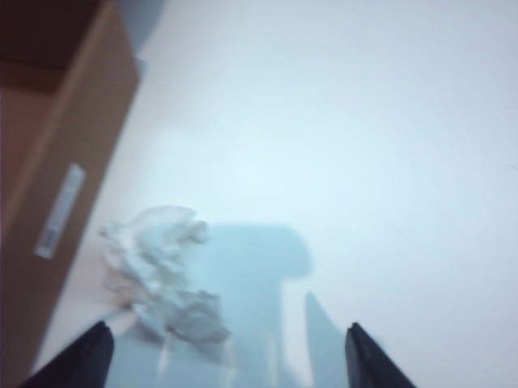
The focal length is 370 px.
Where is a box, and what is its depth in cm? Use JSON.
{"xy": [83, 85], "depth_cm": 16.3}
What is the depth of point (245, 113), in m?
0.22
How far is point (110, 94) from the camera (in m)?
0.19
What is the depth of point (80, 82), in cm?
15.9
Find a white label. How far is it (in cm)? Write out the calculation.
Pixel: (70, 186)
Edges: (41, 256), (79, 166)
Size in pixels = sqrt((79 - 41)^2 + (256 - 166)^2) = 98 px
Actual size: about 4.3 cm
Depth = focal length * actual size / size in pixels = 370 * 4.3 / 98 = 16.2 cm
